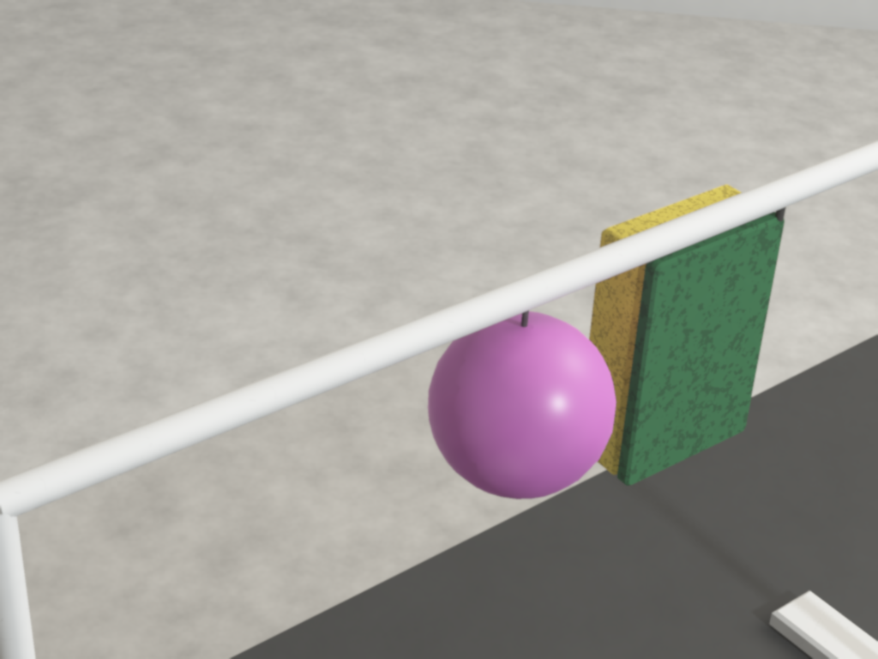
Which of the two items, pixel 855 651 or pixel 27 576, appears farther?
pixel 27 576

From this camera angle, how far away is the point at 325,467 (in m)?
1.910

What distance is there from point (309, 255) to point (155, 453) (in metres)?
1.921

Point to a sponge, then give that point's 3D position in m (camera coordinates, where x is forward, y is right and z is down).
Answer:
(683, 338), at (0.524, 0.080, 0.003)

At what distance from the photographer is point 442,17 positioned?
9.977ft

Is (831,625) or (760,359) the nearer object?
(831,625)

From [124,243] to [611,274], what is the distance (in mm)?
1905

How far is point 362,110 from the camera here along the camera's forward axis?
2.700 m

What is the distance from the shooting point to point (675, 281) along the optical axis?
506 mm

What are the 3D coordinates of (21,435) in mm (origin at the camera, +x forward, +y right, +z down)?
(1932, -504, 128)

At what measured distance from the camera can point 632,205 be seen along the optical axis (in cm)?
247.3

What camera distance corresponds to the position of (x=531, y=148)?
2.616m

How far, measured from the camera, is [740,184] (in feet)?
8.351

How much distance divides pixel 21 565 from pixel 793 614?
0.554 meters

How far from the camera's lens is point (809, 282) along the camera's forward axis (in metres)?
2.310

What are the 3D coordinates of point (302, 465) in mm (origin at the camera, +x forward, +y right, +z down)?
(1910, -163, 162)

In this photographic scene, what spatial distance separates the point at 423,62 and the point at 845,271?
0.908 meters

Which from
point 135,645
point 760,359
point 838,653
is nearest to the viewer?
point 838,653
